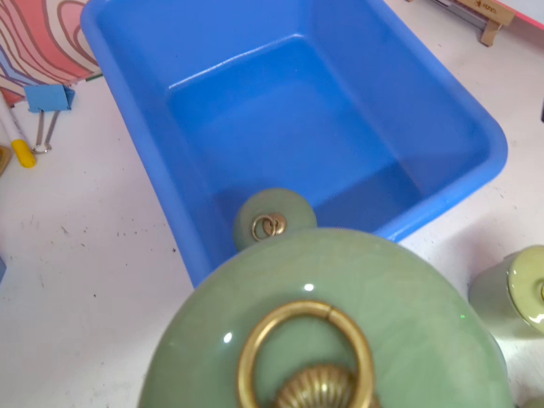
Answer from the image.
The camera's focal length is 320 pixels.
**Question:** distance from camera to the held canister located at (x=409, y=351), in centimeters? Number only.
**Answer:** 5.8

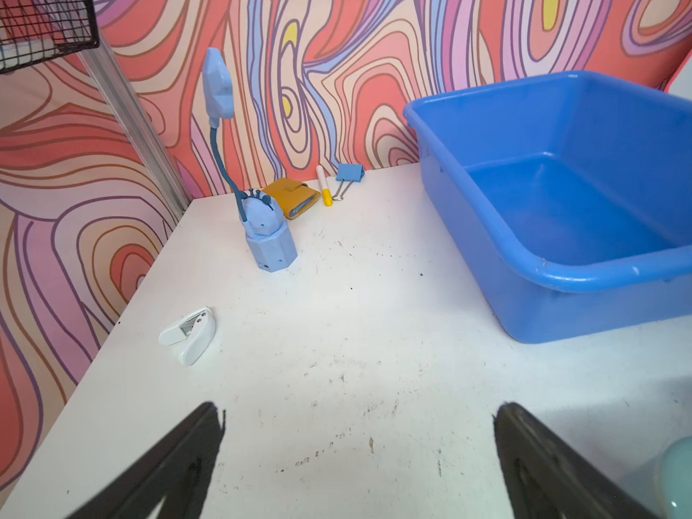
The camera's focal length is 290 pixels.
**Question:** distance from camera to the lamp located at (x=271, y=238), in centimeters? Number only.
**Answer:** 38.8

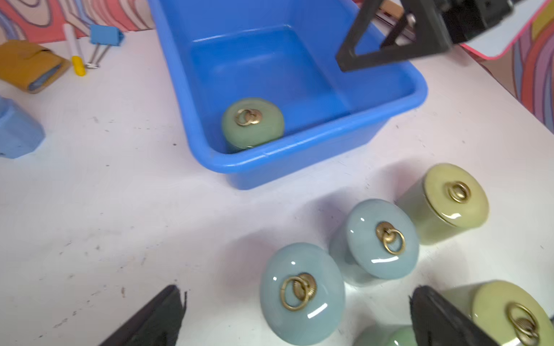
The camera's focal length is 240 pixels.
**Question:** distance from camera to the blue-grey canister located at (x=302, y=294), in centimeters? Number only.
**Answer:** 21.2

